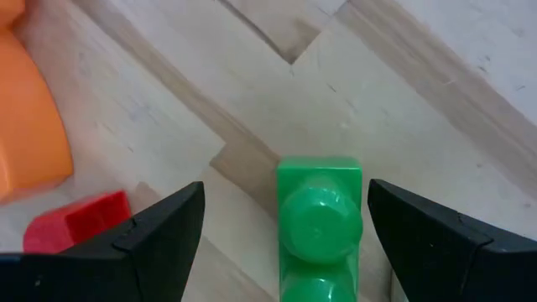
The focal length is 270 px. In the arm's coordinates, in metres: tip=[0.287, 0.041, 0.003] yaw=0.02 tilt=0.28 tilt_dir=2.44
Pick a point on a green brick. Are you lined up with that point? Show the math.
Green brick: pixel (319, 219)
Spot straight below the gripper: (294, 196)
Offset right in the image ≈ 0.010 m
Offset up in the image ≈ 0.001 m
Image right, in the arm's axes = (cos(yaw), sin(yaw)) = (cos(0.02), sin(0.02)) = (1.000, 0.020)
Image up, in the arm's axes = (-sin(yaw), cos(yaw)) = (-0.020, 1.000)
Move = offset right × image right + offset up × image up = 0.010 × (1.000, 0.020) + 0.001 × (-0.020, 1.000) = (0.010, 0.001) m
Target = tip + move = (0.287, 0.041) + (0.010, 0.001) = (0.297, 0.042) m
Length of the move = √(0.010² + 0.001²) = 0.010 m
Lined up (within 0.02 m)? 0.010 < 0.02, so yes
